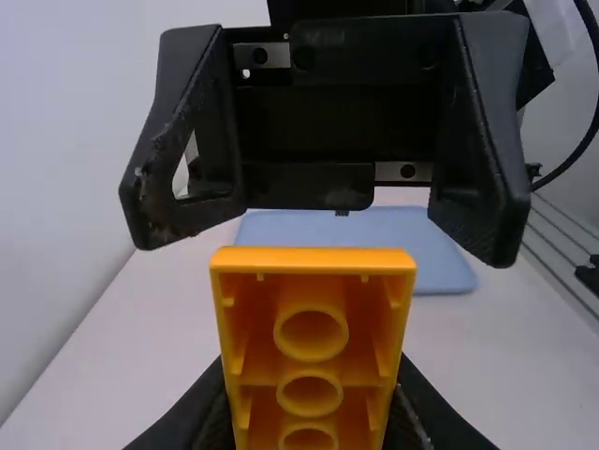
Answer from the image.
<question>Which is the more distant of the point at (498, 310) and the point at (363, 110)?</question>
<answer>point at (498, 310)</answer>
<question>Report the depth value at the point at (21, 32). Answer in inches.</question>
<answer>17.6</answer>
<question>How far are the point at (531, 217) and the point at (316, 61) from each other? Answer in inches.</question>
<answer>26.9</answer>
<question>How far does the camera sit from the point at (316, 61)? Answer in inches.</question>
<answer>4.8</answer>
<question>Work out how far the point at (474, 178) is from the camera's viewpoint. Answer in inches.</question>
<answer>3.2</answer>
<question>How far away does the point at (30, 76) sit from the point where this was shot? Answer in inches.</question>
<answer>18.0</answer>
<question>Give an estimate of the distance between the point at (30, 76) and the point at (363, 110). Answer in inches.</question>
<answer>20.3</answer>
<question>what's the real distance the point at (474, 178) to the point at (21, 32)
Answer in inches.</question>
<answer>23.0</answer>
